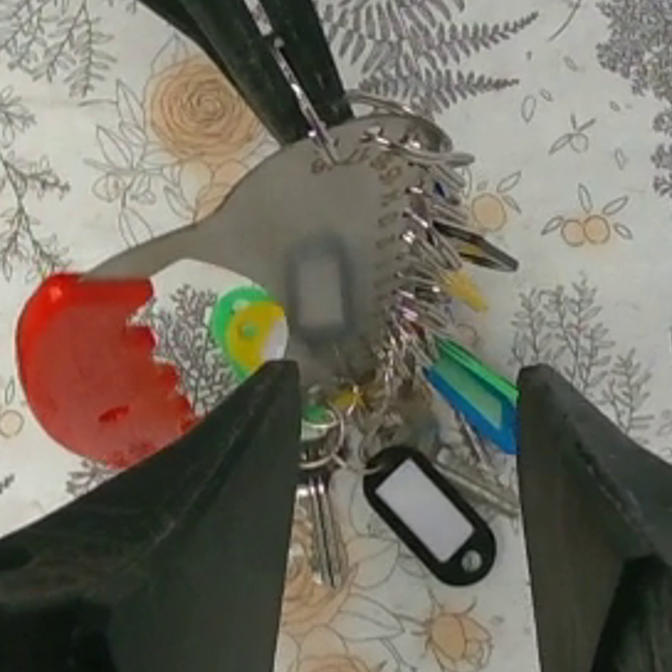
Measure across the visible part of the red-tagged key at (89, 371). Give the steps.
Physical size ~ 2.4 cm
Opposite edges: (26, 392), (155, 350)
Apparent size = sqrt((155 - 26)**2 + (392 - 350)**2) = 136 px
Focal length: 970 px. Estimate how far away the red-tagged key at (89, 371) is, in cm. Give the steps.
Depth = focal length * physical size / apparent size = 970 * 2.4 / 136 = 17.1 cm
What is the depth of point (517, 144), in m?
0.33
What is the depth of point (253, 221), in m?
0.16
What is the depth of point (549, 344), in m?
0.31
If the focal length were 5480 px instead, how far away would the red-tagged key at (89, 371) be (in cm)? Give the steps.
Depth = focal length * physical size / apparent size = 5480 * 2.4 / 136 = 96.7 cm
